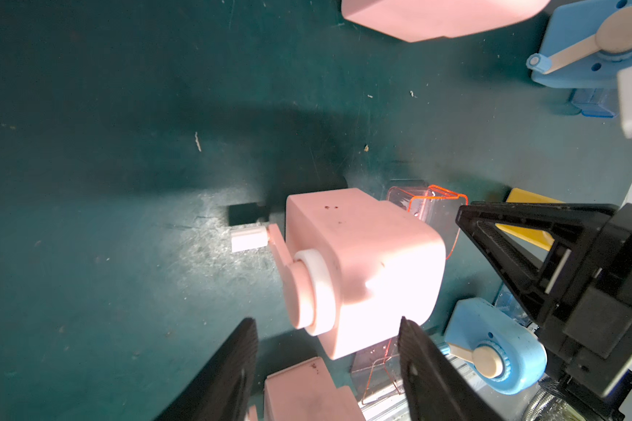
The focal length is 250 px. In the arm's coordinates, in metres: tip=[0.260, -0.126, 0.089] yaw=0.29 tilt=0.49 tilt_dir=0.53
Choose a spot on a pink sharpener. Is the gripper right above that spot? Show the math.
Pink sharpener: at (361, 271)
Spot straight below the gripper: (321, 323)
Error right in the picture ≈ 0.016 m
Error up in the picture ≈ 0.020 m
Picture right, in the arm's axes = (cos(yaw), sin(yaw)) = (cos(0.29), sin(0.29)) = (0.958, 0.286)
Picture up, in the arm's axes = (-sin(yaw), cos(yaw)) = (-0.286, 0.958)
Move = error right × picture right + error up × picture up = 0.016 × (0.958, 0.286) + 0.020 × (-0.286, 0.958) = (0.010, 0.024) m
Goal = tip + move = (0.260, -0.126) + (0.010, 0.024) = (0.270, -0.102) m
Length of the move = √(0.010² + 0.024²) = 0.026 m
Lined up (within 0.02 m)? 0.026 ≥ 0.02, so no
